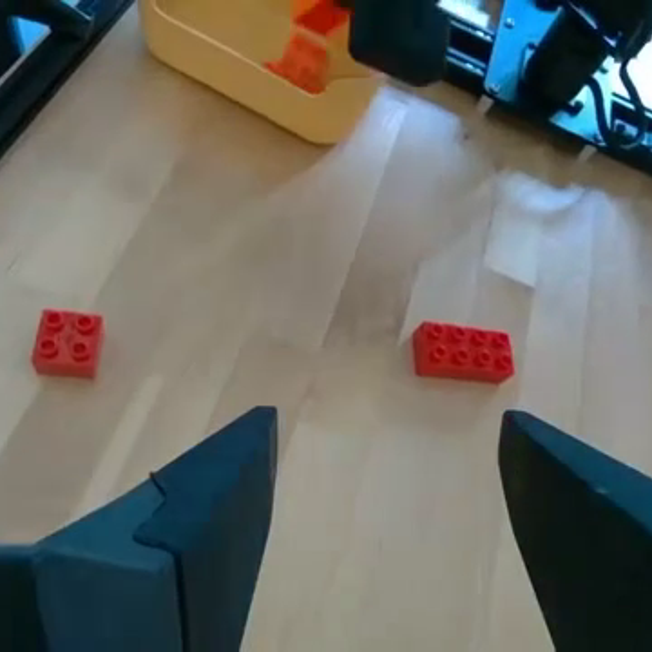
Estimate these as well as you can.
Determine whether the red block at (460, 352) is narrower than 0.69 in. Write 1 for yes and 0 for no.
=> 0
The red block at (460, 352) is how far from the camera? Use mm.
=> It's about 391 mm away.
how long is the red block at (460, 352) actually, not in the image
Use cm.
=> It's about 6.7 cm long.
